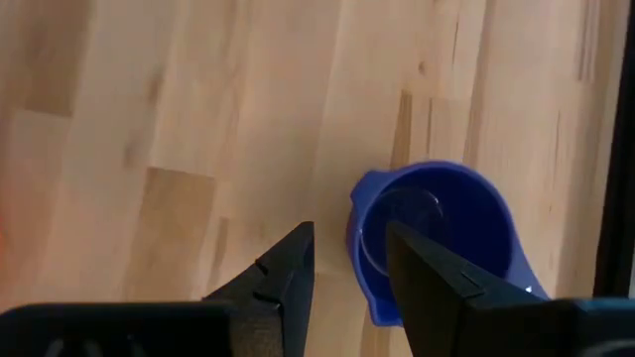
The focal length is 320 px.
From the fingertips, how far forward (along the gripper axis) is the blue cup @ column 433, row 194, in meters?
Still 0.070 meters.
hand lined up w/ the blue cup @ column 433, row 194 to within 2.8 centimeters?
No.
